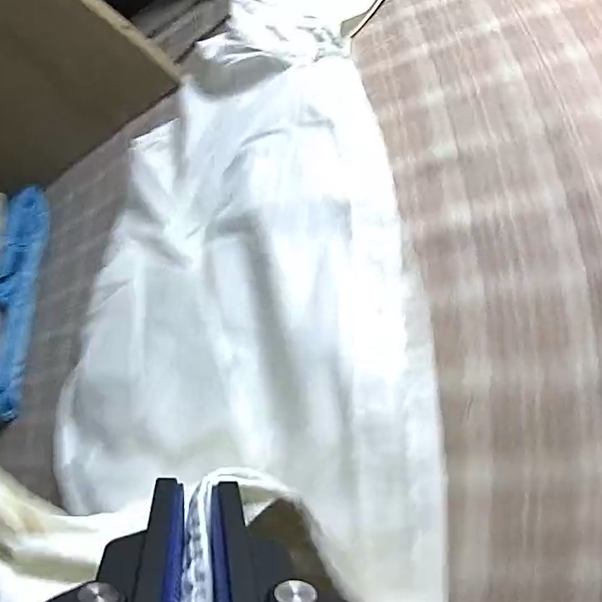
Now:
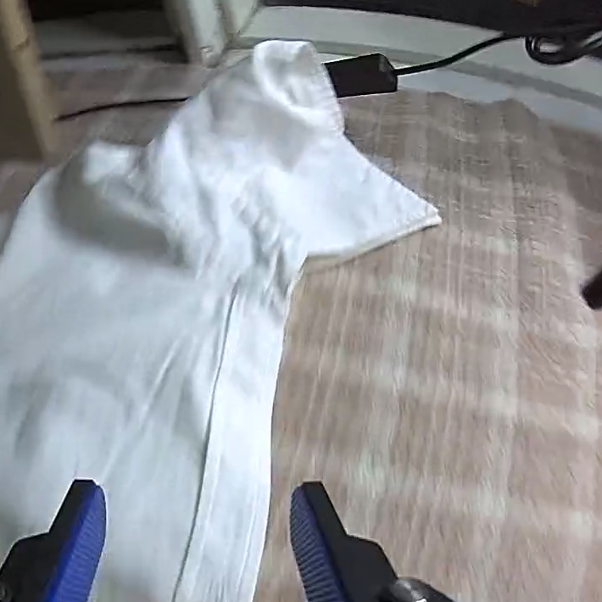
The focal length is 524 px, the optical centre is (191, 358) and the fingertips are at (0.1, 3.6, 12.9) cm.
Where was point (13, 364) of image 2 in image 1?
[220, 163]
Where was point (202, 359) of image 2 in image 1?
[315, 95]
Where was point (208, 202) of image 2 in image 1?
[276, 30]
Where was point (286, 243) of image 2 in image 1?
[327, 24]
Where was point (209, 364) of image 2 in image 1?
[320, 95]
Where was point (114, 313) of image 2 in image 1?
[260, 107]
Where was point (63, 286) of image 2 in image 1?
[228, 116]
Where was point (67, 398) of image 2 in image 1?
[257, 151]
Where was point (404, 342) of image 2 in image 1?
[419, 32]
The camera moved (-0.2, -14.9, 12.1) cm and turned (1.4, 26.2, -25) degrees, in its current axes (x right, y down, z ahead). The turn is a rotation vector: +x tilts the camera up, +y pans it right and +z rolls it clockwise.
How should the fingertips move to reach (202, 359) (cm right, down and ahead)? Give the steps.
In image 1: (315, 95)
Lens distortion: too large to triangulate
Depth by eye ≈ 21.5 cm
Right of the camera = (x - centre x) * depth / focal length = (202 - 191) * 21.5 / 524 = 0.5 cm
Down from the camera = (y - centre y) * depth / focal length = (359 - 358) * 21.5 / 524 = 0.0 cm
From the fingertips = (right, down, depth) - fingertips = (0.5, 0.0, 21.5) - (0.1, 3.6, 12.9) = (0.4, -3.6, 8.6) cm
Between the fingers? no
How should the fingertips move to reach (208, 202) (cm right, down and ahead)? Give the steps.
In image 1: (276, 30)
Lens distortion: too large to triangulate
Depth by eye ≈ 24.0 cm
Right of the camera ≈ 0.8 cm
Down from the camera ≈ -7.4 cm
From the fingertips = (right, down, depth) - fingertips = (0.8, -7.4, 24.0) - (0.1, 3.6, 12.9) = (0.7, -11.0, 11.1) cm
Between the fingers? no
